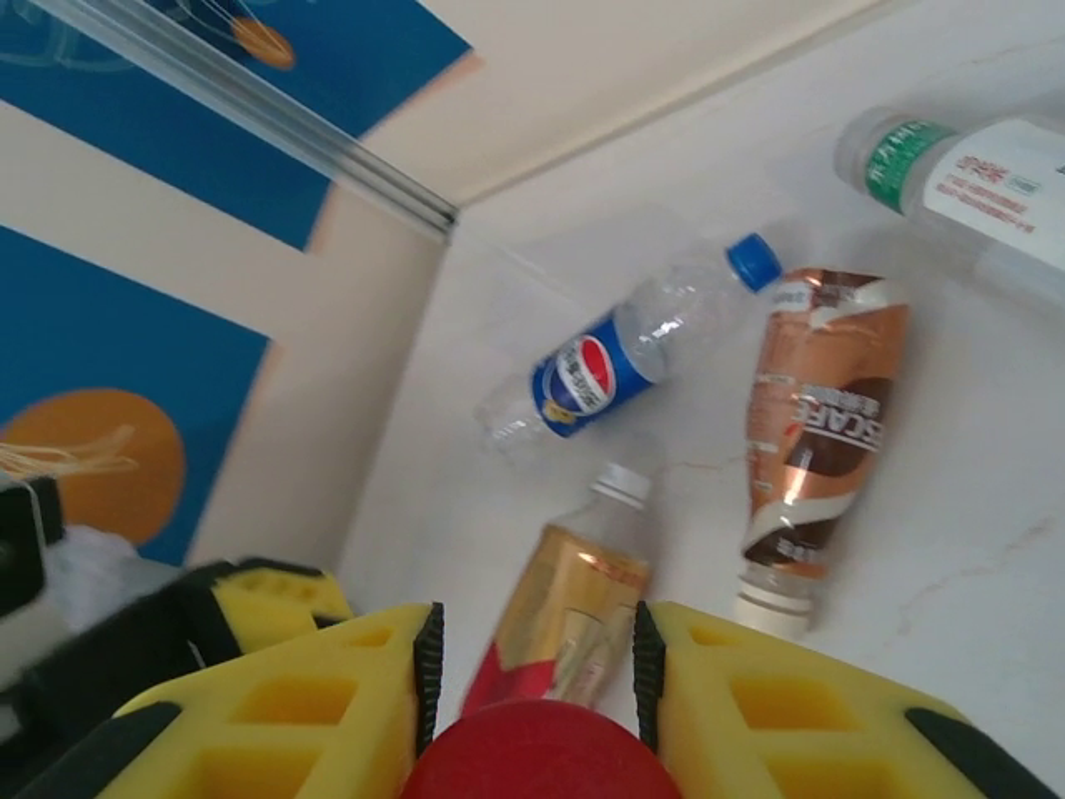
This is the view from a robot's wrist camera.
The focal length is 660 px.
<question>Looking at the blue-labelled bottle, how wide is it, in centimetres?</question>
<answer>My estimate is 5.5 cm.</answer>
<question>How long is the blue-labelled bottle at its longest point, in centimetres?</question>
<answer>22.4 cm end to end.</answer>
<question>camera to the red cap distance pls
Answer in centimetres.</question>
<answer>6.6 cm or so.</answer>
